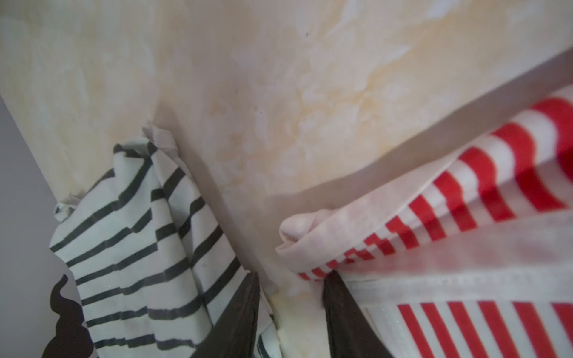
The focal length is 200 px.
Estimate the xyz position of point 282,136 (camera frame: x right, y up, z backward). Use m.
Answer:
(-0.002, 0.016, -0.091)

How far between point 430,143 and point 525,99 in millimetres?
24

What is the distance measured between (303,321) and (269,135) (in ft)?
0.318

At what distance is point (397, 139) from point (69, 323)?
1.266ft

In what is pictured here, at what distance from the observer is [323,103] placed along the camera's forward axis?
0.264 feet

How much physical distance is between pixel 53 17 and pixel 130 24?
91 millimetres

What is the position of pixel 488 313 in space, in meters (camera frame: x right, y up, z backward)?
(0.067, -0.044, -0.067)

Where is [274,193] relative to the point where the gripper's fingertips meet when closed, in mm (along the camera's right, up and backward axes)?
(-6, 42, -6)

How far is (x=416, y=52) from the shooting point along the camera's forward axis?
0.065 m

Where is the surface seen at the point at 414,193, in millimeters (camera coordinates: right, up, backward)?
(40, -6, -63)

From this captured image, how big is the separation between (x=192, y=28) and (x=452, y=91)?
0.113 meters

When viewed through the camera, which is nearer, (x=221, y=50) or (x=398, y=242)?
(x=398, y=242)

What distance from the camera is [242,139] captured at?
0.101m

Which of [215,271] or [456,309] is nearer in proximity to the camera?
[456,309]

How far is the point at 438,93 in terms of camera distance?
6.5cm

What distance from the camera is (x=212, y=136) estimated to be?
10.8 centimetres

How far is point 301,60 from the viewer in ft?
0.263

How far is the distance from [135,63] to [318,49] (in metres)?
0.114

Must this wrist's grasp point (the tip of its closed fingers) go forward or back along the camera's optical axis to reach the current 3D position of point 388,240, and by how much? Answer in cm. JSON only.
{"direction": "back", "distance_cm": 2.1}

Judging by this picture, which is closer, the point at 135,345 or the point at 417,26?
the point at 417,26

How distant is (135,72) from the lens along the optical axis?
12.3cm

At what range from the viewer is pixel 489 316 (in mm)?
67

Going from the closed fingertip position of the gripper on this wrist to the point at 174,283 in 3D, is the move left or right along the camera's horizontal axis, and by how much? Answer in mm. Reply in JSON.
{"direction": "left", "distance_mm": 53}

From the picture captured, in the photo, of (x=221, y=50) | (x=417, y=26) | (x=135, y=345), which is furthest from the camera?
(x=135, y=345)

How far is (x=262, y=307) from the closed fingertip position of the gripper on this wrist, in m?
0.029

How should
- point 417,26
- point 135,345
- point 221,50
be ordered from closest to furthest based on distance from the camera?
point 417,26, point 221,50, point 135,345

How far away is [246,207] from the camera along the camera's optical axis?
0.109 metres
